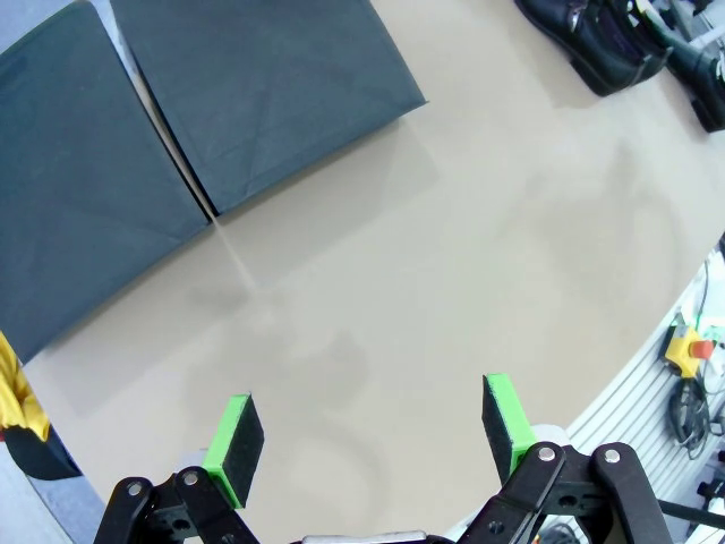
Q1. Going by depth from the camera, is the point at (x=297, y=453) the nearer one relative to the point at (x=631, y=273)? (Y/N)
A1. Y

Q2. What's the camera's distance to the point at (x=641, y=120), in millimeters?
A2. 514 millimeters

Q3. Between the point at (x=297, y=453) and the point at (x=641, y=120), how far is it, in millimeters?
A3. 667 millimeters

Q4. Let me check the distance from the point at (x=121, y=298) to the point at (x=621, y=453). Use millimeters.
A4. 390 millimeters

